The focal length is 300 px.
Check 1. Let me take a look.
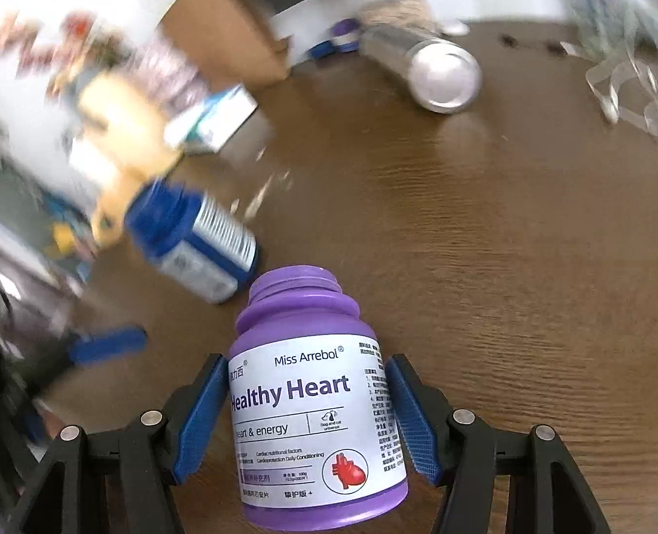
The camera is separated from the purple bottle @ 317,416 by 8 centimeters.
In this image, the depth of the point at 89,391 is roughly 28 centimeters.
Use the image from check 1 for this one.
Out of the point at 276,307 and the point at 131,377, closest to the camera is the point at 276,307.
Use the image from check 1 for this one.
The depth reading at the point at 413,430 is 8 centimeters.
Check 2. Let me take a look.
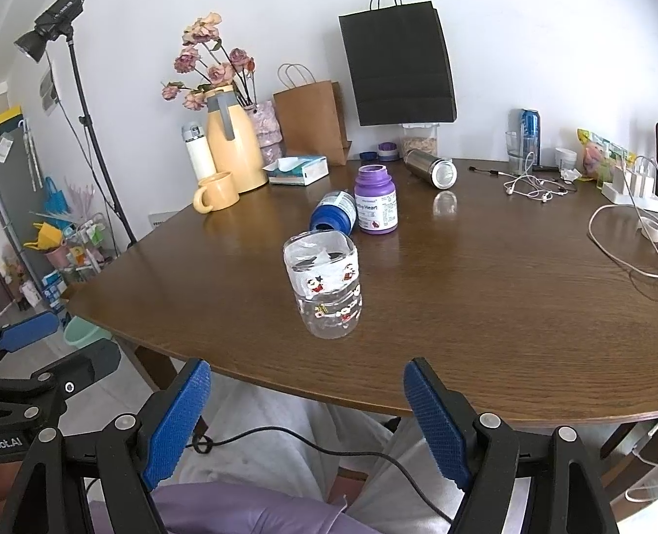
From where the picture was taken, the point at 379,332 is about 30 centimeters away.
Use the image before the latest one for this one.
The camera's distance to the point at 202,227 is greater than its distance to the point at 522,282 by 5 centimeters.
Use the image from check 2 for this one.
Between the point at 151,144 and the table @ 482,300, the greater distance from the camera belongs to the point at 151,144.
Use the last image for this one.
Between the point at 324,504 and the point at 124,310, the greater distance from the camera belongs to the point at 124,310.
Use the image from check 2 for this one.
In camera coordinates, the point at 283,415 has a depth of 37 centimeters.
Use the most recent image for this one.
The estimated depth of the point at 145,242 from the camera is 64 centimeters.
